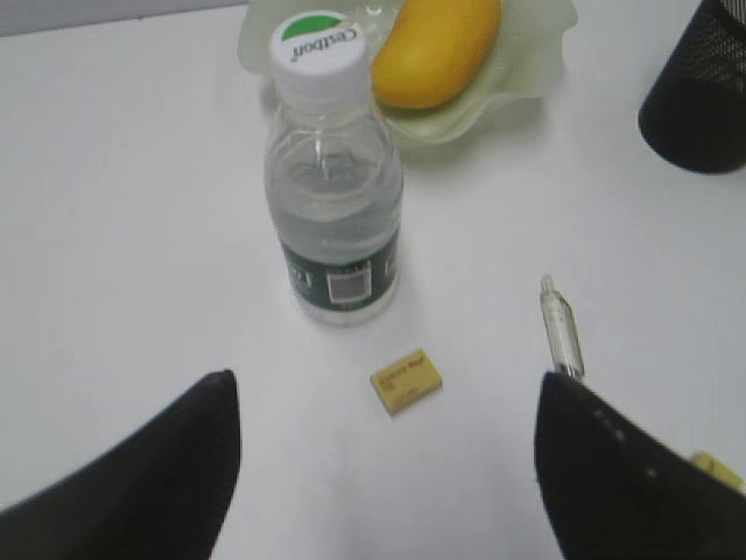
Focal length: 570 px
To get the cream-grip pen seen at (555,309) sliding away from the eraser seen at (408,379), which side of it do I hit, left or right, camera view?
Left.

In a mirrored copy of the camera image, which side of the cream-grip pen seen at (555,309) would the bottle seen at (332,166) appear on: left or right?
Right.

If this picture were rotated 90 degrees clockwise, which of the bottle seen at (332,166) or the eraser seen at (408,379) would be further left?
The eraser.

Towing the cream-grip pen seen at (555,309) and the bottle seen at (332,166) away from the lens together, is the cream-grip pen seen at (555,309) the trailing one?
No.

